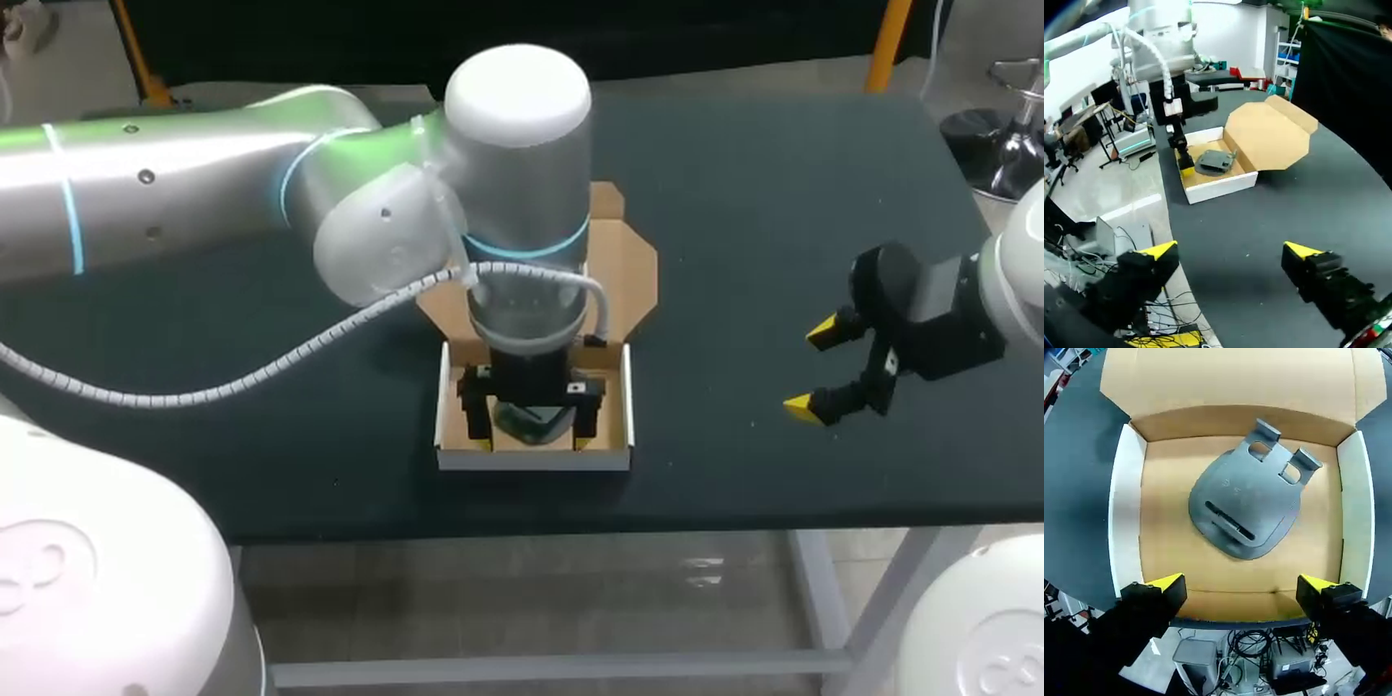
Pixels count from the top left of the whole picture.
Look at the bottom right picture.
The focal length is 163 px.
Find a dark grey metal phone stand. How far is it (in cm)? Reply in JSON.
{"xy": [1244, 499], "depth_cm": 11.0}
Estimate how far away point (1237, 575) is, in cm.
12.6
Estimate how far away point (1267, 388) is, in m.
0.086
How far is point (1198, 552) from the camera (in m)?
0.126
